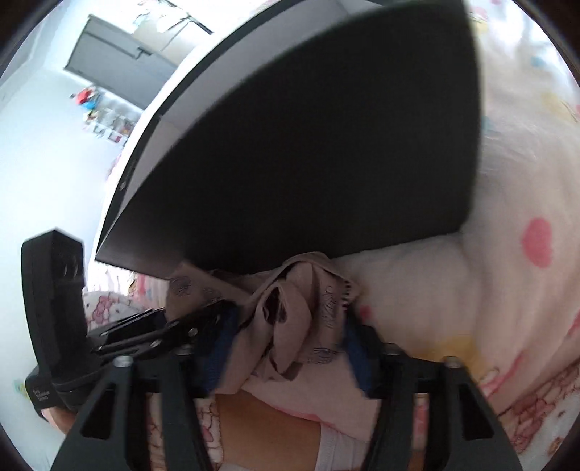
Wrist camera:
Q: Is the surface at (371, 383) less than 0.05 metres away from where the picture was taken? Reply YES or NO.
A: NO
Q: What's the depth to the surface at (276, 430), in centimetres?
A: Maybe 17.6 centimetres.
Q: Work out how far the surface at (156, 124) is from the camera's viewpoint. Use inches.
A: 11.0 inches or so.
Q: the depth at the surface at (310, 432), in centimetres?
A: That's 16.7 centimetres.
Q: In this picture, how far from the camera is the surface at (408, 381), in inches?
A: Its depth is about 2.5 inches.
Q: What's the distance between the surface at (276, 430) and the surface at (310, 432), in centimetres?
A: About 3.5 centimetres, straight-line.
